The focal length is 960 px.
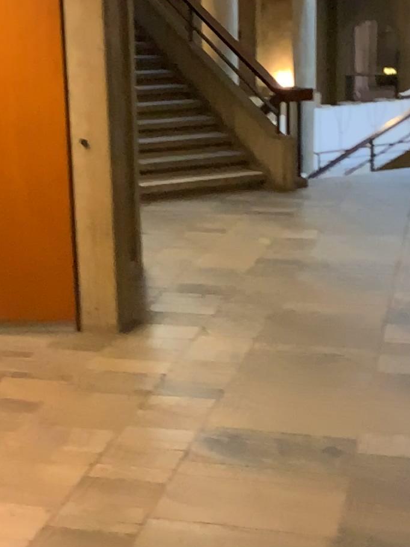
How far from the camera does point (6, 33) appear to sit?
4560 millimetres

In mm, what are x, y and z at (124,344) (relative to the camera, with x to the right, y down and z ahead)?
(-388, 343, 4653)

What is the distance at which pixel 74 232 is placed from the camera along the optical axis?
15.7 feet

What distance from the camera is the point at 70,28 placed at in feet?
14.8

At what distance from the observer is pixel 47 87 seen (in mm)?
4637

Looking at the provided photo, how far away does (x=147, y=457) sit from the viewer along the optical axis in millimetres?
3483

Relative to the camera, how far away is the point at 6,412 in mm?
3887

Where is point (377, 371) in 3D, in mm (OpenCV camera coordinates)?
(750, 426, 4222)

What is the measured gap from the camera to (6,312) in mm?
4952

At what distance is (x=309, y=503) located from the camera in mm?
3145

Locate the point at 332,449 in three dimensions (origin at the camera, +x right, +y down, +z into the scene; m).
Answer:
(0.46, 0.63, 3.52)

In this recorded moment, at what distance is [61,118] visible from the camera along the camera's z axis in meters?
4.66
